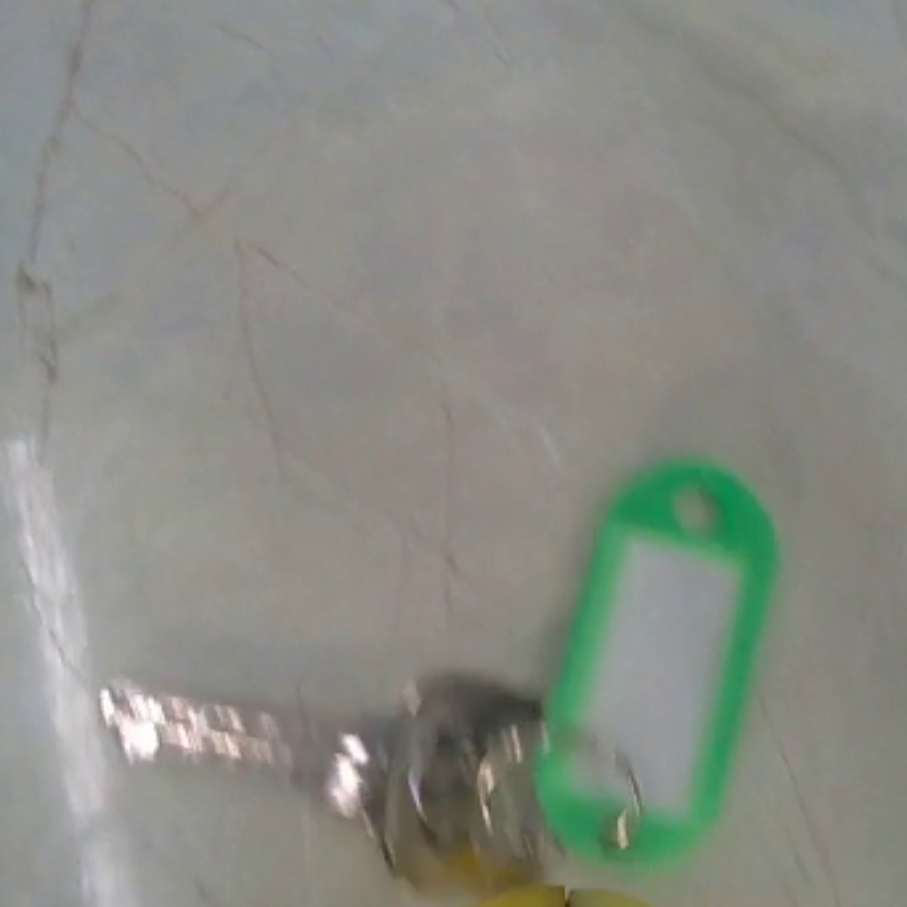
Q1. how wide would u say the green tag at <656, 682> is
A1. 2.2 centimeters

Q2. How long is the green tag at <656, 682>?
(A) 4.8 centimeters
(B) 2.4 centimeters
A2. (A) 4.8 centimeters

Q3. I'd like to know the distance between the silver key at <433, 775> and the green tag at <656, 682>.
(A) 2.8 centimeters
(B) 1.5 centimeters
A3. (A) 2.8 centimeters

